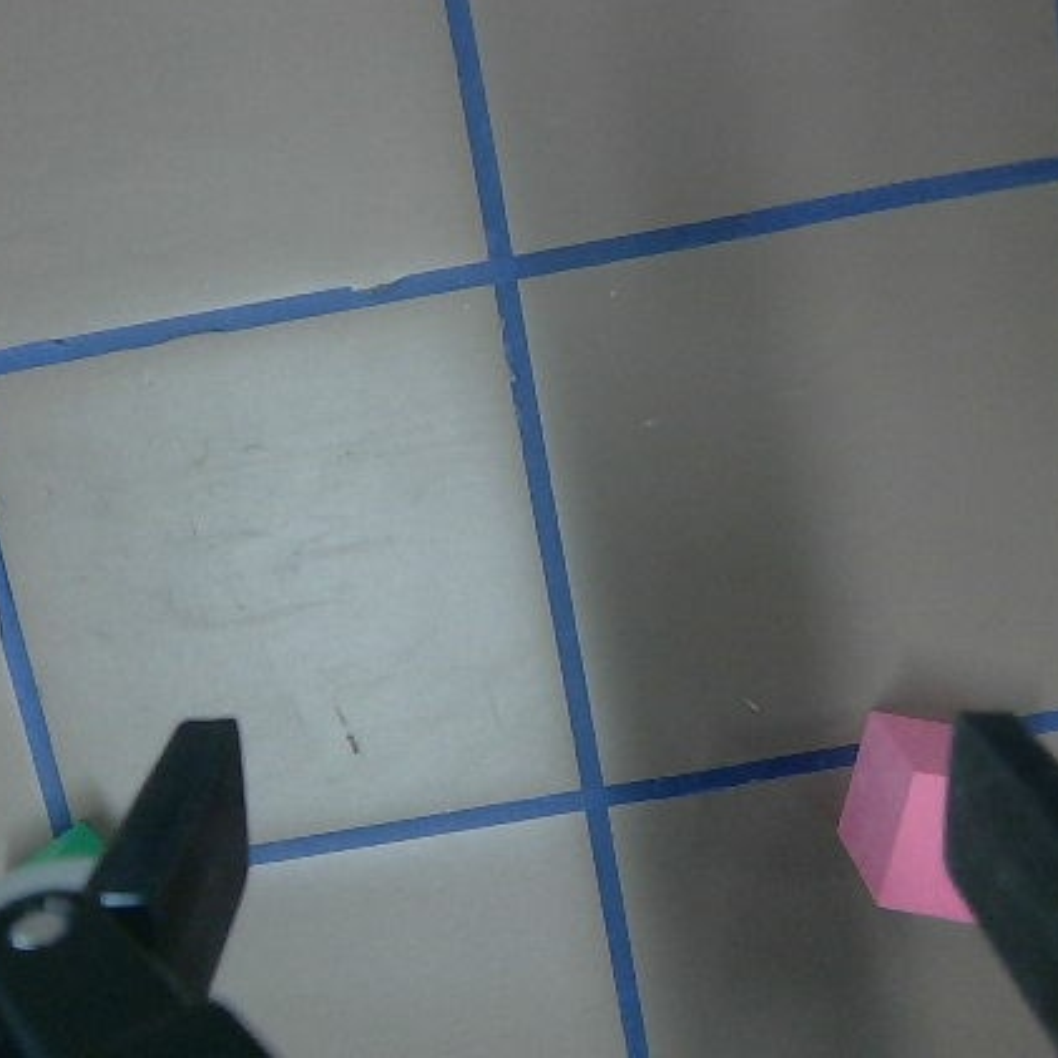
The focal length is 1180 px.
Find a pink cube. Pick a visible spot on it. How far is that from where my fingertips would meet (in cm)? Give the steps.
Where the fingertips would meet: at (594, 737), depth ≈ 15.9 cm
Pink cube: at (895, 818), depth ≈ 46.0 cm
Forward = object depth - fingertip depth = 46.0 - 15.9 = 30.1 cm
Right of the fingertips ≈ 14.0 cm
Down from the fingertips ≈ 10.5 cm
Straight-line distance = √(forward² + right² + down²) = √(30.1² + 14.0² + 10.5²) = 34.8 cm
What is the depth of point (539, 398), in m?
0.49
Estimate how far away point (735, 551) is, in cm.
50.0
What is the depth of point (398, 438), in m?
0.49
